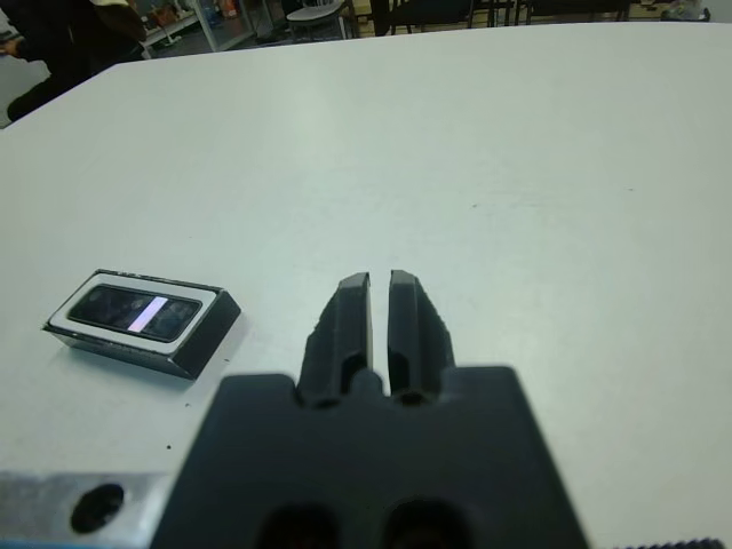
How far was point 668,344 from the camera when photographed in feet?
0.52

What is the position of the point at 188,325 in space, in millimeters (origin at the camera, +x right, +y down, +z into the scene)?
(-101, 17, 180)

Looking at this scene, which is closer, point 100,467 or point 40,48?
point 100,467

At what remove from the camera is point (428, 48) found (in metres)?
0.47

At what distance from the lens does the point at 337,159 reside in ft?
1.03

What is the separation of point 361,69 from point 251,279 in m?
0.38

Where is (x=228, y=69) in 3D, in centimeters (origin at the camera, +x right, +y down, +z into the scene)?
(-24.5, -36.8, 55.3)

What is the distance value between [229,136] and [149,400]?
31.3 cm

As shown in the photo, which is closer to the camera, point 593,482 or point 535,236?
point 593,482

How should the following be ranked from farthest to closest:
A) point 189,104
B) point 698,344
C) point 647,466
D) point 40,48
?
point 40,48 → point 189,104 → point 698,344 → point 647,466

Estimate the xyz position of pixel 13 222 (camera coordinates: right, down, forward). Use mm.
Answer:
(-376, -73, 337)

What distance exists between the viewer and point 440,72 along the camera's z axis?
41.1 centimetres

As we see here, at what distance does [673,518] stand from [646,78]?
39.8 cm

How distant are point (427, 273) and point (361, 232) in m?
0.06

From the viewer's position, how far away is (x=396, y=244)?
0.23m

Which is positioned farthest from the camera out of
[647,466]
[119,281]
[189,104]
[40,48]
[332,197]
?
[40,48]

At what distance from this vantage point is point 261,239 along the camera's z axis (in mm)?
255

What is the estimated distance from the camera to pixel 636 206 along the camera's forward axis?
8.63 inches

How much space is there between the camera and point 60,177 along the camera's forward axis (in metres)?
0.39

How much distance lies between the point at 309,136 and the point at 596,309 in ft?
1.01

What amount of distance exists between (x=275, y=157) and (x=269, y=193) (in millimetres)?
64

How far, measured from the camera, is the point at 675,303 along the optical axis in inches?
6.74

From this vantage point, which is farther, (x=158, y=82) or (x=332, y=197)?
(x=158, y=82)
